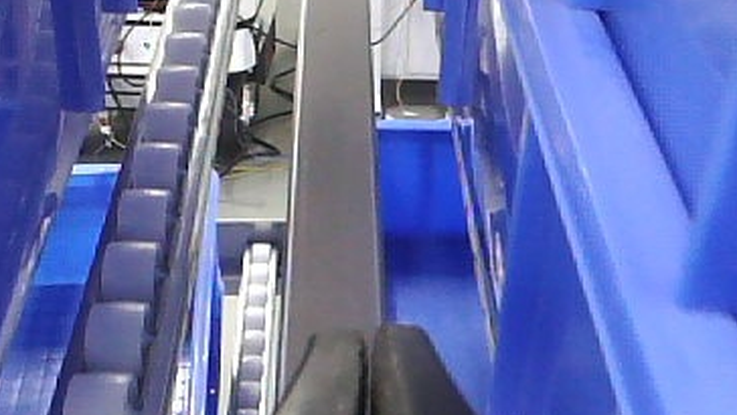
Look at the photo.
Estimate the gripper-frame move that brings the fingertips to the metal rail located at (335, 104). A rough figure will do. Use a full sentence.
Move the gripper 1 cm to the left, 9 cm down and 39 cm forward.
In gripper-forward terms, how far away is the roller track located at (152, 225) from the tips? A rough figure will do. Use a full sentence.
Along the tool axis, the roller track located at (152, 225) sits beyond the tool tip by 27 cm.
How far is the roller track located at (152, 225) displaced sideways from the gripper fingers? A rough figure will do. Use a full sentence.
The lateral offset of the roller track located at (152, 225) from the gripper fingertips is 8 cm to the left.
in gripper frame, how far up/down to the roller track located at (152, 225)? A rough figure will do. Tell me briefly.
It's 10 cm down in the gripper's frame.
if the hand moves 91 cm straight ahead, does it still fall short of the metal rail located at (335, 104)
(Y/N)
N
